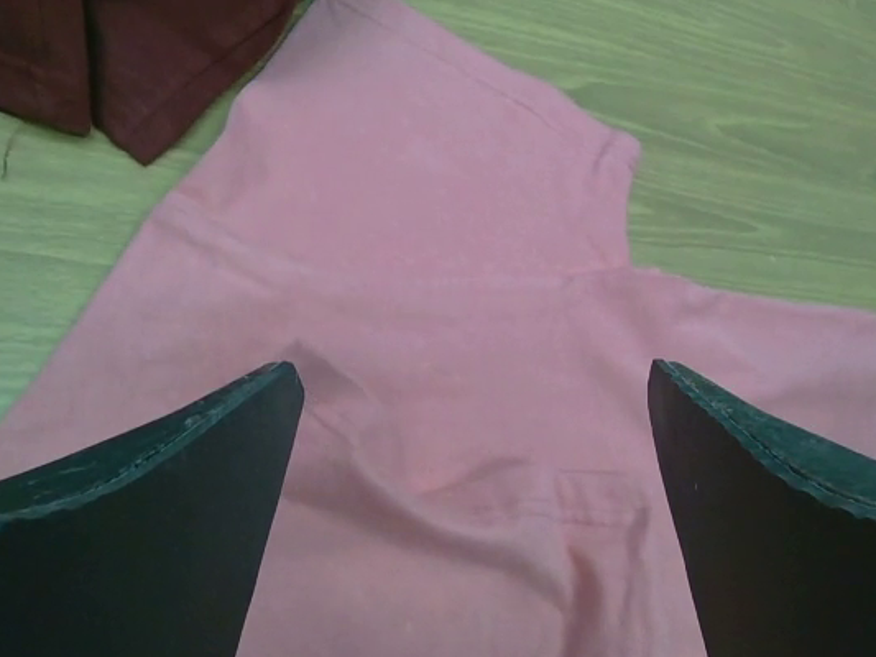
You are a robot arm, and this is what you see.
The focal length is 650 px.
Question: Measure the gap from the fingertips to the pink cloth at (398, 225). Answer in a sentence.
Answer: The fingertips are 0.161 m from the pink cloth at (398, 225).

